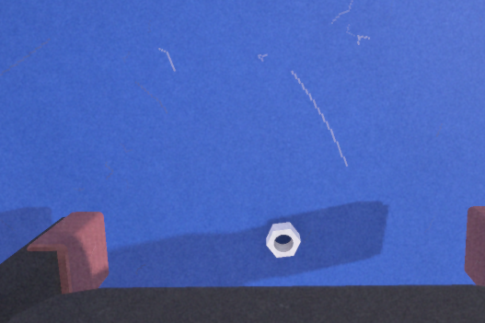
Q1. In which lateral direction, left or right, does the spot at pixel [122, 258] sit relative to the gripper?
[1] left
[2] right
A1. [1]

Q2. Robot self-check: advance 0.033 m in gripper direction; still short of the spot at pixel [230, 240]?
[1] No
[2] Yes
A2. [1]

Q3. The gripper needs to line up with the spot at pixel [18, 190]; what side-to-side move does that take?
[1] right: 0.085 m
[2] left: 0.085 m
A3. [2]

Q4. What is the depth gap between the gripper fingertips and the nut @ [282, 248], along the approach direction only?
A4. 0.018 m

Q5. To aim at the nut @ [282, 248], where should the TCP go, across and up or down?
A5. Left: 0.000 m and down: 0.010 m

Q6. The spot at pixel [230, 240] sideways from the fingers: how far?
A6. Left: 0.018 m

